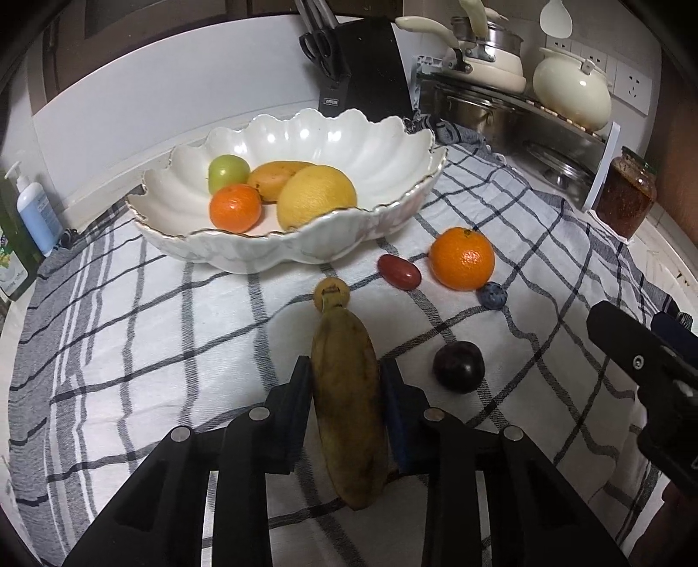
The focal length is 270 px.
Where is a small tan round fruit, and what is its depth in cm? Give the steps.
Pixel: (330, 292)
Opposite edges: (313, 297), (349, 289)
Apparent span = sqrt((349 - 313)**2 + (297 - 289)**2) = 37 px
Real span ~ 2.2 cm
Distance = focal length * real span / apparent span = 270 * 2.2 / 37 = 16.1 cm
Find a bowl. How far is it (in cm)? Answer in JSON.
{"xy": [393, 168], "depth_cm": 25.6}
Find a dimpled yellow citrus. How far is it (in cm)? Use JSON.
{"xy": [318, 189], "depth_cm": 16.6}
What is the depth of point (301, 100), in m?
0.396
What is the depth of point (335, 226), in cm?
12.5
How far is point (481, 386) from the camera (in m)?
0.133
